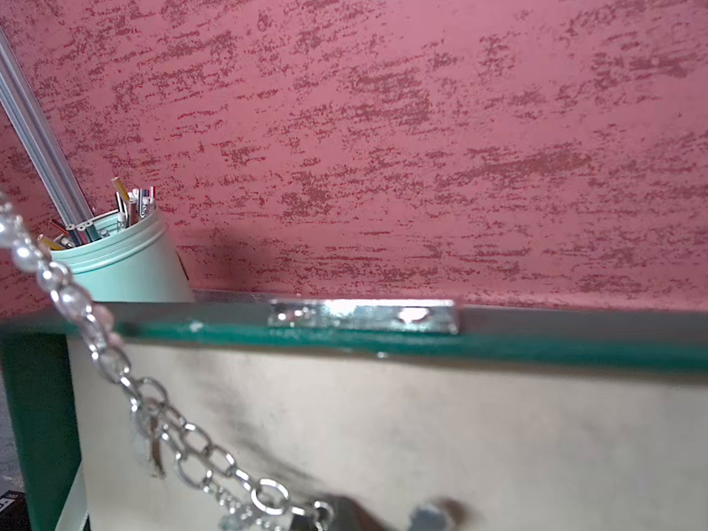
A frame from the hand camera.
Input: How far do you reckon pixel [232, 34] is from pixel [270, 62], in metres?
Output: The Euclidean distance from pixel [232, 34] to pixel [270, 62] measures 0.048 metres.
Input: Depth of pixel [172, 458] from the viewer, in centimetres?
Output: The depth of pixel [172, 458] is 10.9 centimetres.
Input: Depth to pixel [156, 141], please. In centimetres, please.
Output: In camera coordinates, pixel [156, 141] has a depth of 53.0 centimetres.
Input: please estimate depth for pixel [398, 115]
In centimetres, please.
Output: The camera sees pixel [398, 115] at a depth of 40.3 centimetres.
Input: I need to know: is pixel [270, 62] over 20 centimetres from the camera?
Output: yes
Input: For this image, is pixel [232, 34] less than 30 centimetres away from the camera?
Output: no
